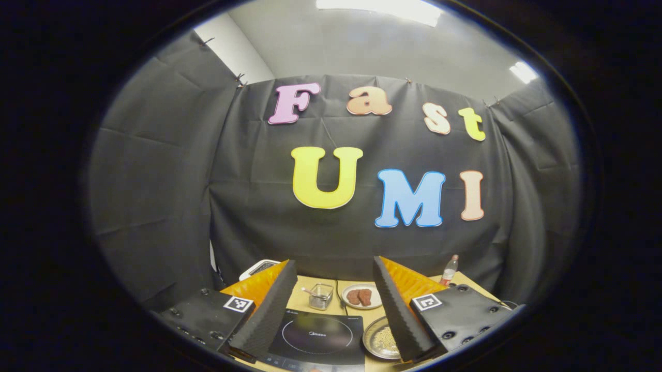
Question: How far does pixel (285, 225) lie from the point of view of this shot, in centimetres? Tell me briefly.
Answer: Pixel (285, 225) appears at a camera distance of 80.8 cm.

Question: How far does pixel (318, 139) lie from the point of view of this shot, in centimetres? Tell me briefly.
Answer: Pixel (318, 139) appears at a camera distance of 85.2 cm.

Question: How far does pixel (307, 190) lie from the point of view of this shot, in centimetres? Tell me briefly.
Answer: Pixel (307, 190) appears at a camera distance of 80.8 cm.

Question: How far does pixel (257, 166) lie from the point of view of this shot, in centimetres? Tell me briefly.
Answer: Pixel (257, 166) appears at a camera distance of 84.3 cm.

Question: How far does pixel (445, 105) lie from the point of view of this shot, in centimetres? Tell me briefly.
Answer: Pixel (445, 105) appears at a camera distance of 81.8 cm.

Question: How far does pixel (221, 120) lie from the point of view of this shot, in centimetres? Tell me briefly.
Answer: Pixel (221, 120) appears at a camera distance of 86.1 cm.

